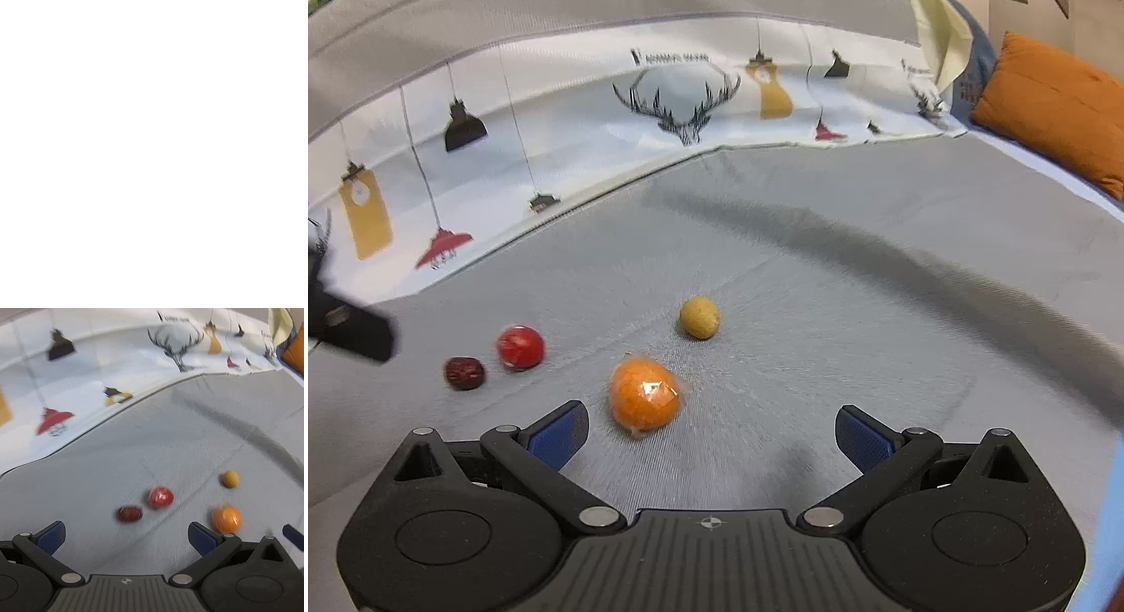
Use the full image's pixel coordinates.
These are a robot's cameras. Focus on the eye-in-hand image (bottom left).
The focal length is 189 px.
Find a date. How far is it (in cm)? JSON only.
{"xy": [129, 514], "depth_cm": 23.3}
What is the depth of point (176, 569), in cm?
20.5
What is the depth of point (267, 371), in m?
0.513
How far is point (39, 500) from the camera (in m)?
0.251
